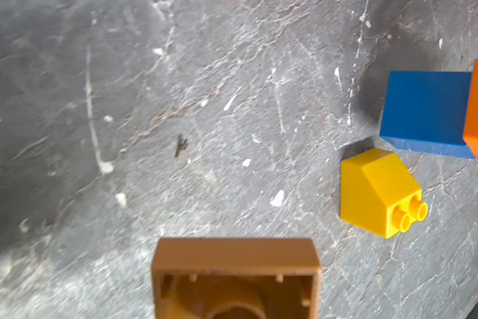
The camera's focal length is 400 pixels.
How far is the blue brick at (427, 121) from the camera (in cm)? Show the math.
True size ≈ 3.7 cm
Endpoints: (427, 152), (428, 72)
Size in pixels = √((428 − 427)² + (152 − 72)²) = 80 px
Depth = focal length × true size / size in pixels = 400 × 3.7 / 80 = 18.5 cm
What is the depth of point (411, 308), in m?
0.29
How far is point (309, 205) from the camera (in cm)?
19.6
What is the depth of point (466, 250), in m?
0.34
